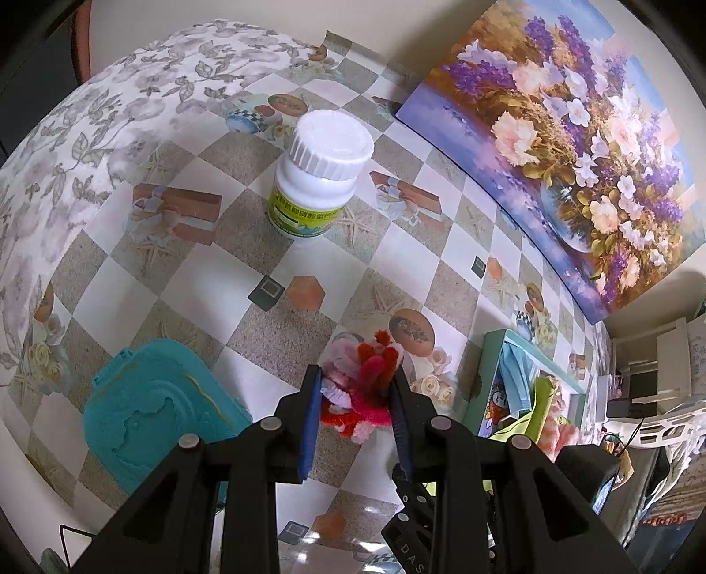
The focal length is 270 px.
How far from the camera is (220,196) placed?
20.5cm

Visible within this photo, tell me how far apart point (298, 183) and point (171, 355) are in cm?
12.1

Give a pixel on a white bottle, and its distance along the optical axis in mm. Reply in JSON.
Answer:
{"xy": [320, 172], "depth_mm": 142}

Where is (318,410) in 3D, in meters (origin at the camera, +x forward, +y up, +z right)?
(0.102, -0.043, -0.013)

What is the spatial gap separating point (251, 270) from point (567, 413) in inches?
20.48

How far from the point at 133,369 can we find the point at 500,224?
43.6 cm

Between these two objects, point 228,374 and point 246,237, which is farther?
point 246,237

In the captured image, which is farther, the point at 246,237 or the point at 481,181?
the point at 481,181

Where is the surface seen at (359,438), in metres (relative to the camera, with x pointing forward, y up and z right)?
(0.119, -0.065, 0.004)

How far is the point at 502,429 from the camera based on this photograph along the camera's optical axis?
0.227 metres

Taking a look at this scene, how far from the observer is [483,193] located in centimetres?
35.2

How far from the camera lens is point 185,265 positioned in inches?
7.18

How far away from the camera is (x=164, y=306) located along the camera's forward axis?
0.170 metres

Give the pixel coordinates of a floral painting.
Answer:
(574, 133)

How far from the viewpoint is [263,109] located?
9.58 inches

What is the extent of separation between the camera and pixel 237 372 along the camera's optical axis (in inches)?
7.16

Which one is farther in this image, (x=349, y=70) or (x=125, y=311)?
(x=349, y=70)

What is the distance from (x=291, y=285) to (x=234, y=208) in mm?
85

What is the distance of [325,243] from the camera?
233 mm
